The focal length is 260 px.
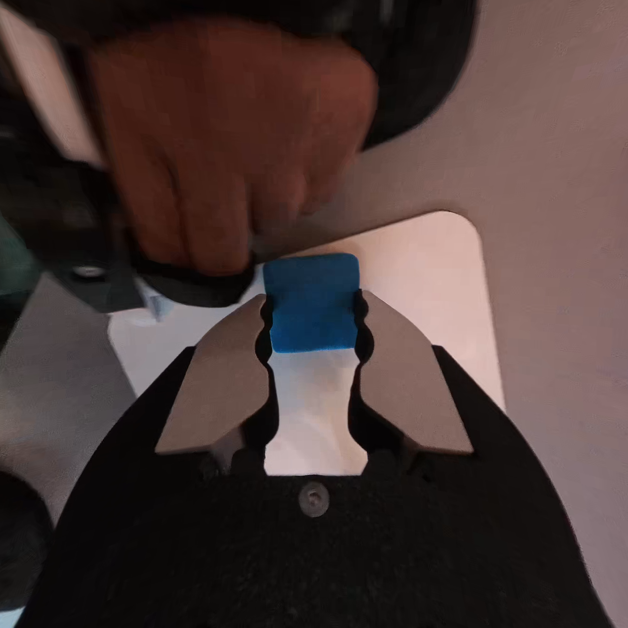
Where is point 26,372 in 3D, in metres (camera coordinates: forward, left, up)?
(0.177, 0.193, -0.039)

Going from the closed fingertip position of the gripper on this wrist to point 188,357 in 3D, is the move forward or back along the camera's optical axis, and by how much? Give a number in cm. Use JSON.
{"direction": "back", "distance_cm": 5.6}

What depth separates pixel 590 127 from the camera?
0.128 meters

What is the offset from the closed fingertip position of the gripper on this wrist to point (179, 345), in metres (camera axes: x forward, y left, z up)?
(0.021, 0.084, -0.028)

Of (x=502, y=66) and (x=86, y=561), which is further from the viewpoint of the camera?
(x=502, y=66)

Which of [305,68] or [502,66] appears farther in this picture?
[502,66]

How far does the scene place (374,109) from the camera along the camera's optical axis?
0.119 metres

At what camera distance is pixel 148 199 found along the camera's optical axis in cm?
6.9

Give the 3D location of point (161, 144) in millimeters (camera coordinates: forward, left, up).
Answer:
(60, 35, 39)

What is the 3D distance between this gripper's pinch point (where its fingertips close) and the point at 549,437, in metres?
0.170

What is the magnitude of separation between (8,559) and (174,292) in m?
0.272

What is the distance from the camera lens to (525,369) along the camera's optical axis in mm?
155

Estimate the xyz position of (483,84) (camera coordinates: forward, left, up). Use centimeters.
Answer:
(12.7, -8.2, 11.1)

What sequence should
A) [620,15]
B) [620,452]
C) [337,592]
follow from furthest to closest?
[620,452] → [620,15] → [337,592]

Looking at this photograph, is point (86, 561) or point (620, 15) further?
point (620, 15)

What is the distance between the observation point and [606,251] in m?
0.139

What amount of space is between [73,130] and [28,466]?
0.261 m

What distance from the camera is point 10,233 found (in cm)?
14.9

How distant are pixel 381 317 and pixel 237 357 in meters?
0.059

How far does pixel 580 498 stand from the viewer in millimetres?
171

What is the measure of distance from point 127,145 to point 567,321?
20.9 centimetres

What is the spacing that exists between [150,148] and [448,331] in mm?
156

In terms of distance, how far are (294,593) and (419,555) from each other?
20 millimetres

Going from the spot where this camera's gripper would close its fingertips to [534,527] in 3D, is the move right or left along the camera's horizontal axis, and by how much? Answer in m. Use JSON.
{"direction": "right", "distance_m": 0.041}

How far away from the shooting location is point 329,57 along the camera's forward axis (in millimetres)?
61

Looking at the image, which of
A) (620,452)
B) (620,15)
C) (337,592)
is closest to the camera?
(337,592)

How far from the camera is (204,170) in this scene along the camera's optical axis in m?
0.064
